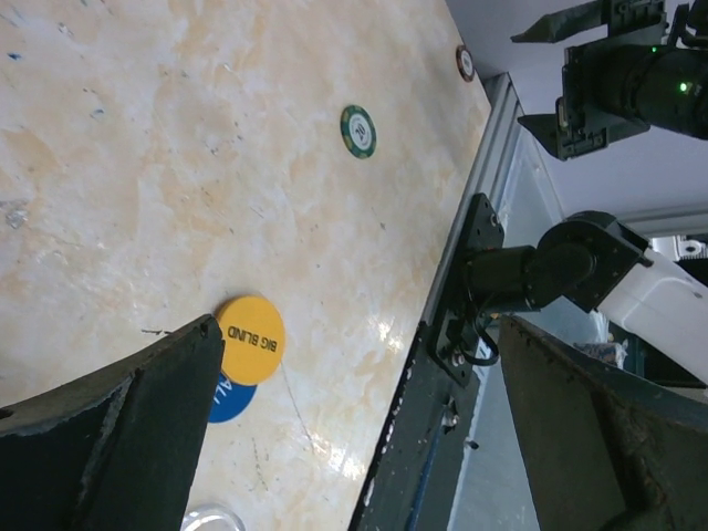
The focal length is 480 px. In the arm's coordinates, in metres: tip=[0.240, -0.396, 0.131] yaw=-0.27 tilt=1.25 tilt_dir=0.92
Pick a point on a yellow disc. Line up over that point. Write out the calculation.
Yellow disc: pixel (249, 315)
Going straight down, the gripper lands at: (170, 341)
Error right in the image: about 0.040 m
Error up in the image: about 0.015 m
Image right, in the arm's axes = (cos(yaw), sin(yaw)) = (cos(-0.27), sin(-0.27)) = (0.964, -0.267)
Image up, in the arm's axes = (-sin(yaw), cos(yaw)) = (0.267, 0.964)
Move = error right * image right + error up * image up = 0.040 * (0.964, -0.267) + 0.015 * (0.267, 0.964) = (0.043, 0.004) m
Goal = tip + move = (0.240, -0.396) + (0.043, 0.004) = (0.283, -0.392) m
Distance to move = sqrt(0.043^2 + 0.004^2) = 0.043 m
Lined up to begin with (within 0.02 m)? 0.043 >= 0.02, so no
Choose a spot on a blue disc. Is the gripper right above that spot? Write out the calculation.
Blue disc: pixel (232, 395)
Going straight down, the gripper lands at: (170, 341)
Error right in the image: about 0.036 m
Error up in the image: about -0.026 m
Image right, in the arm's axes = (cos(yaw), sin(yaw)) = (cos(-0.27), sin(-0.27)) = (0.964, -0.267)
Image up, in the arm's axes = (-sin(yaw), cos(yaw)) = (0.267, 0.964)
Move = error right * image right + error up * image up = 0.036 * (0.964, -0.267) + (-0.026) * (0.267, 0.964) = (0.028, -0.035) m
Goal = tip + move = (0.240, -0.396) + (0.028, -0.035) = (0.268, -0.431) m
Distance to move = sqrt(0.028^2 + (-0.035)^2) = 0.045 m
Lined up (within 0.02 m)? 0.045 >= 0.02, so no
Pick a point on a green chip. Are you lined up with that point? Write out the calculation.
Green chip: pixel (360, 137)
Going straight down, the gripper lands at: (170, 341)
Error right in the image: about 0.135 m
Error up in the image: about 0.157 m
Image right, in the arm's axes = (cos(yaw), sin(yaw)) = (cos(-0.27), sin(-0.27)) = (0.964, -0.267)
Image up, in the arm's axes = (-sin(yaw), cos(yaw)) = (0.267, 0.964)
Move = error right * image right + error up * image up = 0.135 * (0.964, -0.267) + 0.157 * (0.267, 0.964) = (0.172, 0.115) m
Goal = tip + move = (0.240, -0.396) + (0.172, 0.115) = (0.412, -0.281) m
Distance to move = sqrt(0.172^2 + 0.115^2) = 0.207 m
Lined up (within 0.02 m)? 0.207 >= 0.02, so no
